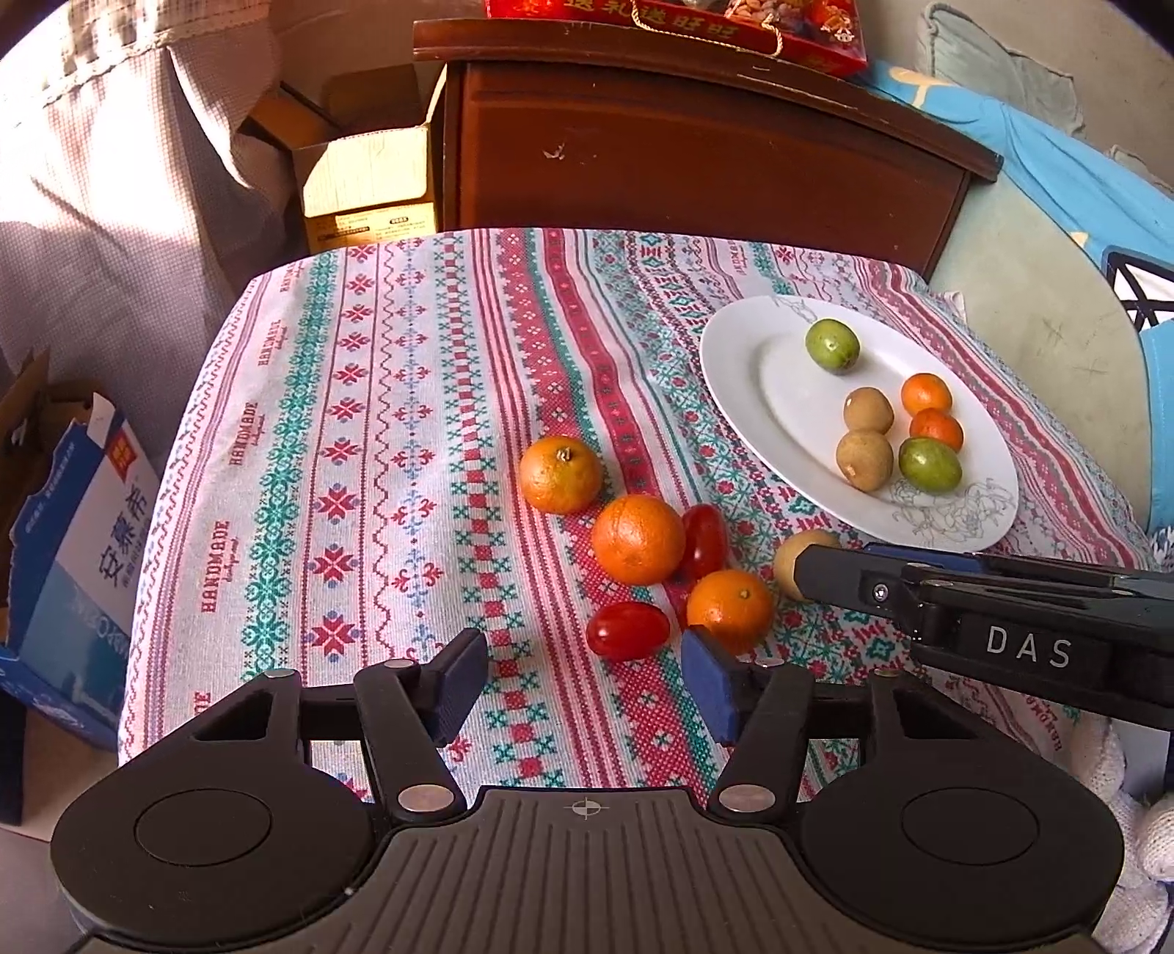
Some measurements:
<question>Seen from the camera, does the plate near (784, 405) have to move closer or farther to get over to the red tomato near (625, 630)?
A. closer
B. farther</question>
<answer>A</answer>
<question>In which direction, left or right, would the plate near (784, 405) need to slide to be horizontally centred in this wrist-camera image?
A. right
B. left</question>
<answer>B</answer>
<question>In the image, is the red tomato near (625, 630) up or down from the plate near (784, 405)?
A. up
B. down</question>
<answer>B</answer>
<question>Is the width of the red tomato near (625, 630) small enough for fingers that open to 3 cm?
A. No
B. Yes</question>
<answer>B</answer>
